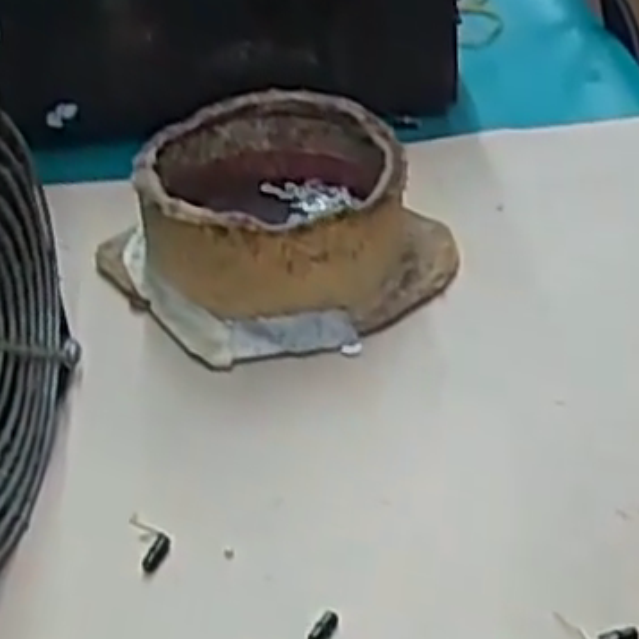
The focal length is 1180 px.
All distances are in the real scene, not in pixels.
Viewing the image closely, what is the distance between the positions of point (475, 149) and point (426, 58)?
40 millimetres

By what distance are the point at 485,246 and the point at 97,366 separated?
0.437 ft

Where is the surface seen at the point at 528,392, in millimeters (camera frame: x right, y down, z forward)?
(61, 21, 343)

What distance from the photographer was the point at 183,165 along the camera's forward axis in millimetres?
406

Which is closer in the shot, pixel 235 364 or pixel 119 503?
pixel 119 503

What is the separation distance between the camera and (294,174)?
41.9 centimetres

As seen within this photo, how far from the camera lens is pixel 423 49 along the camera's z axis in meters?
0.439

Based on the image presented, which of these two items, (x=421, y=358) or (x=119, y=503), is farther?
(x=421, y=358)

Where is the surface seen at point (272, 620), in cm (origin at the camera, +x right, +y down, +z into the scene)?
(-1.1, 7.2, 28.9)

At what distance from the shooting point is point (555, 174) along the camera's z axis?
0.423 m

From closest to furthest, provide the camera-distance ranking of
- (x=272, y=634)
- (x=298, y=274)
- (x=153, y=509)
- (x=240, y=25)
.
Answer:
(x=272, y=634)
(x=153, y=509)
(x=298, y=274)
(x=240, y=25)

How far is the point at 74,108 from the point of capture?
1.477ft

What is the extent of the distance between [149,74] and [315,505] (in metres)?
0.202

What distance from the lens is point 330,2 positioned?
42.9 cm

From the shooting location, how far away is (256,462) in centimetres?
32.7

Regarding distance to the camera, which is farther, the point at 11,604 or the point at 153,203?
the point at 153,203

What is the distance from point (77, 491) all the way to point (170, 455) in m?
0.026

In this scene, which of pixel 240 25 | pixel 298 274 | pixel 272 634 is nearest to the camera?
pixel 272 634

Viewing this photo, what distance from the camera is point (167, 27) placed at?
43.4cm

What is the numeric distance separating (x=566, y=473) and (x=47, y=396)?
5.65 inches

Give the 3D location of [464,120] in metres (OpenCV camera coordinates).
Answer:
(0.057, -0.078, 0.458)

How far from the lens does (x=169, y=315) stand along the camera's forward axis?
374 millimetres
